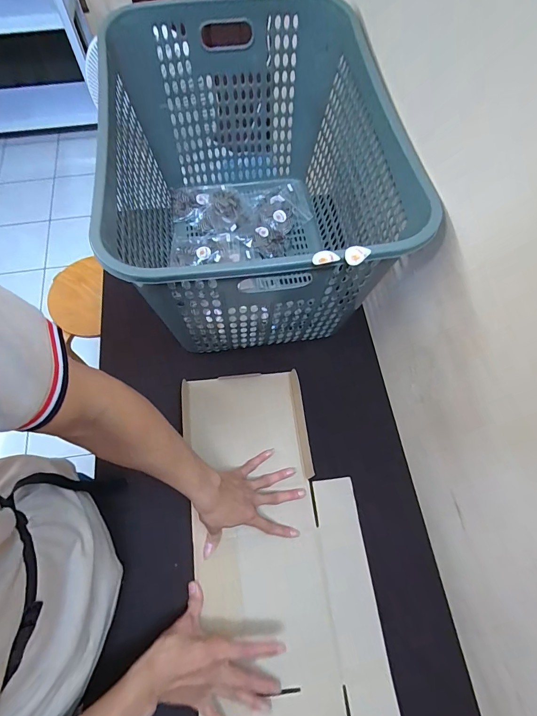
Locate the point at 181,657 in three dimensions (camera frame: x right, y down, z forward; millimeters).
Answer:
(-115, 393, 478)

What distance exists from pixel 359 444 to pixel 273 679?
1.309 ft

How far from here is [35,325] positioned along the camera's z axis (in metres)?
0.263

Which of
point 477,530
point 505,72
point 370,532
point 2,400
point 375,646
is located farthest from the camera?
point 505,72

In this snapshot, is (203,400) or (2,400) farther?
(203,400)

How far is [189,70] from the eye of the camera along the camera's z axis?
721mm

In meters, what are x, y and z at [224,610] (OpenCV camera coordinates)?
(-0.069, 0.395, 0.573)

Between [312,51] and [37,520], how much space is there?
91.0 centimetres

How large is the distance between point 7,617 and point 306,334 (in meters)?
0.559

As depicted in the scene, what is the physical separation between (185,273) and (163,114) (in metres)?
0.574

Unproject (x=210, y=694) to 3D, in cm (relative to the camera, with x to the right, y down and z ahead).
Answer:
(-7.7, 44.7, 48.5)

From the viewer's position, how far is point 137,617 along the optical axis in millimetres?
538

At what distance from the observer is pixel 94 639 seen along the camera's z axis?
458 mm

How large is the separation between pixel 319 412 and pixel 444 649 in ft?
1.411

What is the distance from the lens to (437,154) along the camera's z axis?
160.3cm

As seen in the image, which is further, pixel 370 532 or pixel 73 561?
pixel 370 532

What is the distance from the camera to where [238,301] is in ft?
1.633

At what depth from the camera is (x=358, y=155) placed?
65.6 cm

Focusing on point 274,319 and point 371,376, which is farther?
point 371,376

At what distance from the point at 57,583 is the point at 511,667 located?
0.550m

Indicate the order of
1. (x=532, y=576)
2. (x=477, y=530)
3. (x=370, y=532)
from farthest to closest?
(x=370, y=532), (x=477, y=530), (x=532, y=576)

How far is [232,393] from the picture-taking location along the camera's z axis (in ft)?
2.318

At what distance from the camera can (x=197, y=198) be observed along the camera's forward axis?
34.02 inches
